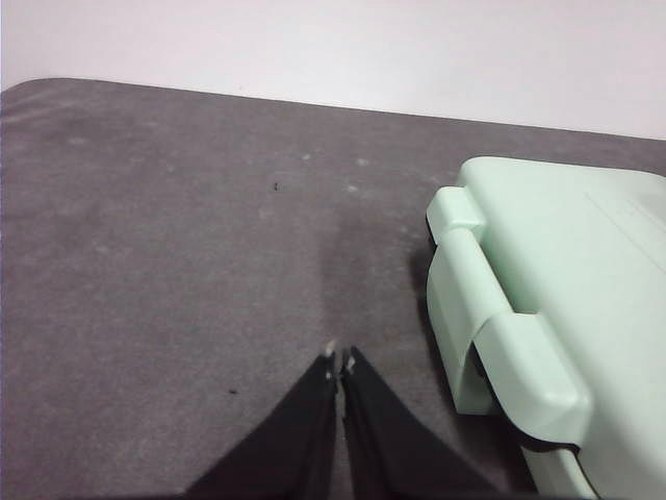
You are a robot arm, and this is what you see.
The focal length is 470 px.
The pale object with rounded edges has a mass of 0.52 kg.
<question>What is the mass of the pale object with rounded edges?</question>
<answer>0.52 kg</answer>
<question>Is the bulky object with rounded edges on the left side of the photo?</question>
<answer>No, the bulky object with rounded edges is on the right side.</answer>
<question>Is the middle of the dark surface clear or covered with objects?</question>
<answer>Mostly clear</answer>
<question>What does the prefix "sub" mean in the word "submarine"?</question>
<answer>The prefix "sub" means under or below.</answer>
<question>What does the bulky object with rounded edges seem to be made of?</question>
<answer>It seems to be made of smooth, hard plastic.</answer>
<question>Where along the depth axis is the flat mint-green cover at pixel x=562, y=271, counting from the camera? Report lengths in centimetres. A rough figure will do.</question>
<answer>22 cm or so.</answer>
